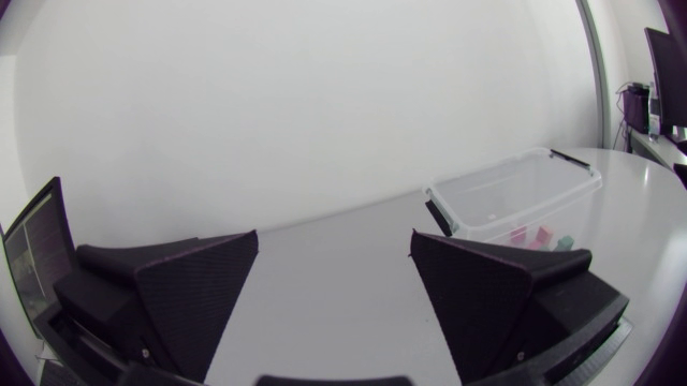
- Which one's further back, the spot at pixel (259, 312) or the spot at pixel (363, 167)?
- the spot at pixel (363, 167)
- Need the closer of the spot at pixel (157, 107) and the spot at pixel (245, 264) to the camera.
- the spot at pixel (245, 264)
- Report the depth value at the spot at pixel (315, 184).
- 74.7cm
- Depth reading at the spot at pixel (373, 152)?
- 72.8cm
- How far does the spot at pixel (273, 95) lie from the point of view of this shot?
- 66.6cm
- How far apart, point to point, are the spot at pixel (157, 107) and the spot at pixel (259, 312)?
- 71.6cm
